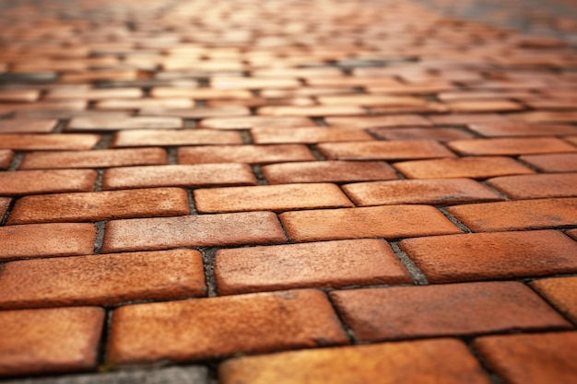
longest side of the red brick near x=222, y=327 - 20.0 cm.
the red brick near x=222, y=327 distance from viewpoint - 80.7 cm.
